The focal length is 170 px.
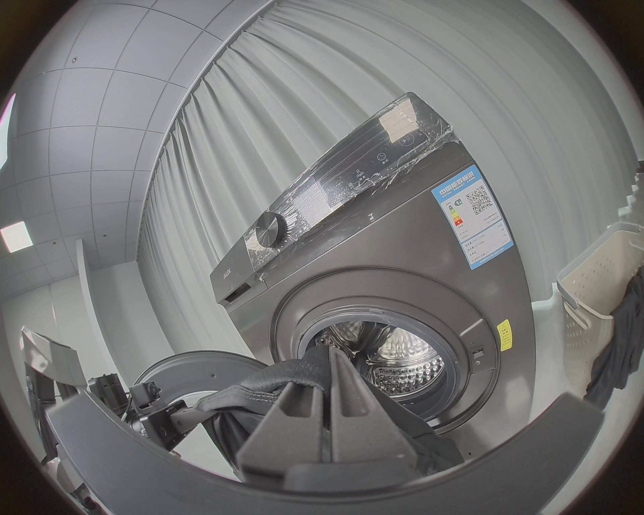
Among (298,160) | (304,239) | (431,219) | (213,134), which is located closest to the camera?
(431,219)

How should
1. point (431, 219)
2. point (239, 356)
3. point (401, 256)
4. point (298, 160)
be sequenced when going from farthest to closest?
1. point (298, 160)
2. point (239, 356)
3. point (401, 256)
4. point (431, 219)

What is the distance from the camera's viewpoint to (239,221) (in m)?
1.026

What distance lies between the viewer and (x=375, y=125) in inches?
7.51

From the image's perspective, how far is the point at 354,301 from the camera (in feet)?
0.888

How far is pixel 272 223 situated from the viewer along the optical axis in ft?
0.897

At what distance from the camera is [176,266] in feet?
5.174

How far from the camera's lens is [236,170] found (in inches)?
38.89

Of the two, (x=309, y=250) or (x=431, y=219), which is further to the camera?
(x=309, y=250)

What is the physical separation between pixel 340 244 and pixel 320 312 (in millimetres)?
134

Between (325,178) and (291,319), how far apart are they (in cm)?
26.8

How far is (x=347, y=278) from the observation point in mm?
263

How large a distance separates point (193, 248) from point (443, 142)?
68.64 inches

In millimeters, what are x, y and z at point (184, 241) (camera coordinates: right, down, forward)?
(-1324, -145, 1395)

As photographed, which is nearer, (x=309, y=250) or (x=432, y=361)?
(x=309, y=250)

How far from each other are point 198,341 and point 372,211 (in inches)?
94.75

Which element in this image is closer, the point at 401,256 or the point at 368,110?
the point at 401,256

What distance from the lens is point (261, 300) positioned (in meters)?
0.349

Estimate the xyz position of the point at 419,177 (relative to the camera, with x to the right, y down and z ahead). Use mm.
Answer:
(116, -95, 182)

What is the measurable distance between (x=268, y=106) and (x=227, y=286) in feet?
3.632

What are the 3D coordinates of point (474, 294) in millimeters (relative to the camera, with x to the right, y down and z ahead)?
(199, 49, 181)

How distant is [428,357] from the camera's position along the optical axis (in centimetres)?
39.0

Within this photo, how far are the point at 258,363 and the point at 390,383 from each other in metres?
0.384
